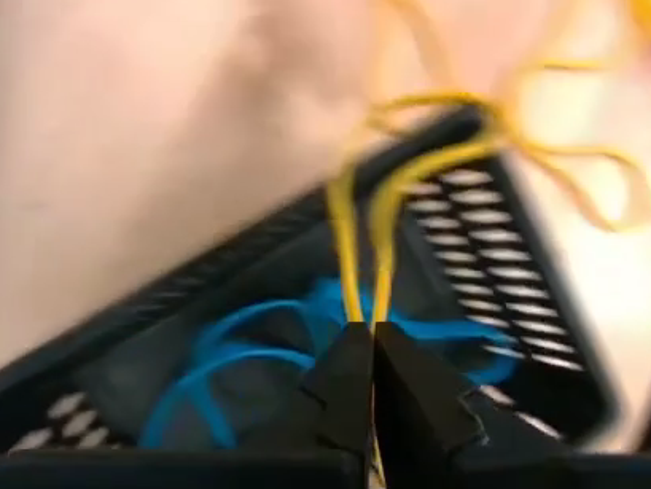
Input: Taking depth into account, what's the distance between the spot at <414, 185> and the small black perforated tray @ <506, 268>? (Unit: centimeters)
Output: 4 centimeters
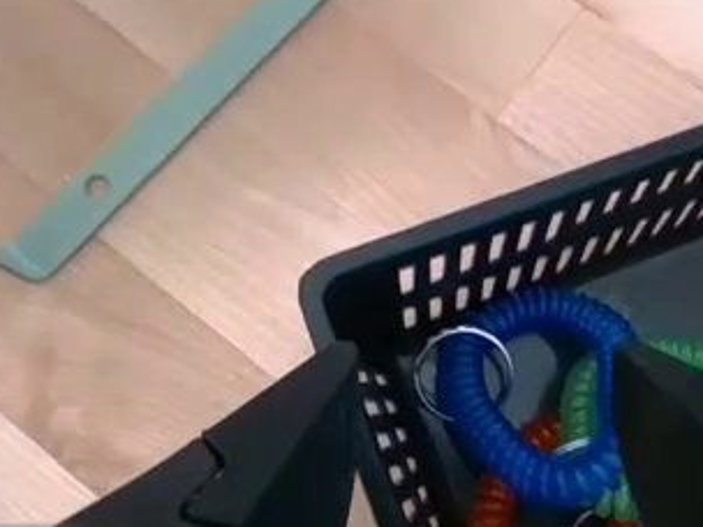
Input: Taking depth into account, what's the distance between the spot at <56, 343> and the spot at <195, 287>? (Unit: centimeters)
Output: 4 centimeters
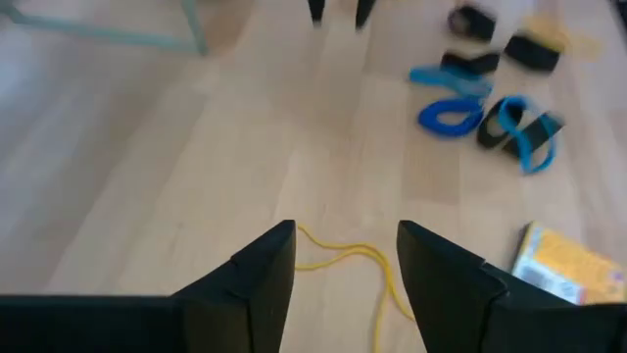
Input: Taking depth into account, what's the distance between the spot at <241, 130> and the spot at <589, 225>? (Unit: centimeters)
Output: 29 centimeters
